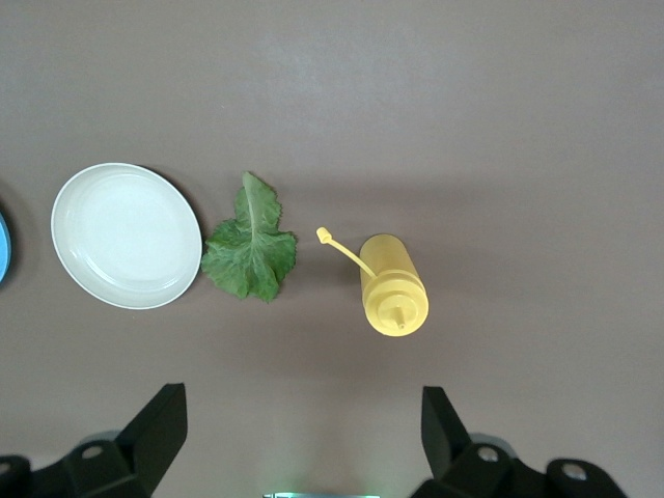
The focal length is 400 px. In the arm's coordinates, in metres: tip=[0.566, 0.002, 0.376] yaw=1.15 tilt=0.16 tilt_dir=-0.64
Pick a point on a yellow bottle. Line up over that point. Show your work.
Yellow bottle: pixel (395, 301)
Spot straight below the gripper: (333, 218)
Gap right in the image ≈ 0.063 m
Gap up in the image ≈ -0.044 m
Image right, in the arm's axes = (cos(yaw), sin(yaw)) = (cos(1.15), sin(1.15)) = (0.408, 0.913)
Image up, in the arm's axes = (-sin(yaw), cos(yaw)) = (-0.913, 0.408)
Move = gap right × image right + gap up × image up = 0.063 × (0.408, 0.913) + (-0.044) × (-0.913, 0.408) = (0.066, 0.040) m
Goal = tip + move = (0.566, 0.002) + (0.066, 0.040) = (0.632, 0.042) m
Length of the move = √(0.066² + 0.040²) = 0.077 m
Lined up before the move (within 0.02 m)? 0.077 ≥ 0.02, so no
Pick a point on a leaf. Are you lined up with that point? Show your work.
Leaf: pixel (250, 256)
Spot straight below the gripper: (333, 218)
Gap right in the image ≈ -0.108 m
Gap up in the image ≈ -0.046 m
Image right, in the arm's axes = (cos(yaw), sin(yaw)) = (cos(1.15), sin(1.15)) = (0.408, 0.913)
Image up, in the arm's axes = (-sin(yaw), cos(yaw)) = (-0.913, 0.408)
Move = gap right × image right + gap up × image up = -0.108 × (0.408, 0.913) + (-0.046) × (-0.913, 0.408) = (-0.002, -0.117) m
Goal = tip + move = (0.566, 0.002) + (-0.002, -0.117) = (0.564, -0.115) m
Length of the move = √((-0.002)² + (-0.117)²) = 0.117 m
Lined up (within 0.02 m)? 0.117 ≥ 0.02, so no
